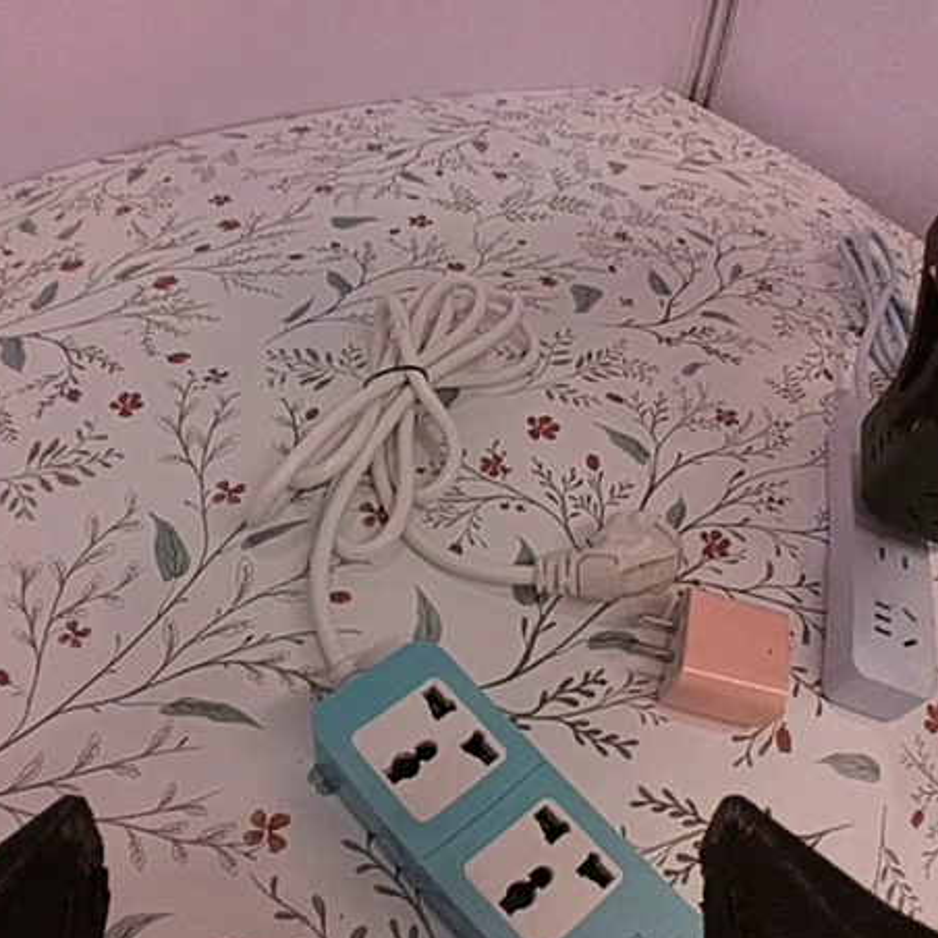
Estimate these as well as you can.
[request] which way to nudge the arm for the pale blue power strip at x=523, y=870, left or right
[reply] right
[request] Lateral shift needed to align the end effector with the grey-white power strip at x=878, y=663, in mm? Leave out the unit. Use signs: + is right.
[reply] 179
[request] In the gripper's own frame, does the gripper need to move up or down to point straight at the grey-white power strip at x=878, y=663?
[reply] down
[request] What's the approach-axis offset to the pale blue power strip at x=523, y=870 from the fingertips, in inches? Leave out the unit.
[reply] 1.9
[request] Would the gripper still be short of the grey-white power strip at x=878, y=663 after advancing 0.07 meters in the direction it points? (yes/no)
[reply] Yes
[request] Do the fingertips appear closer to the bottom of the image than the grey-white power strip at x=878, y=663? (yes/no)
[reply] Yes
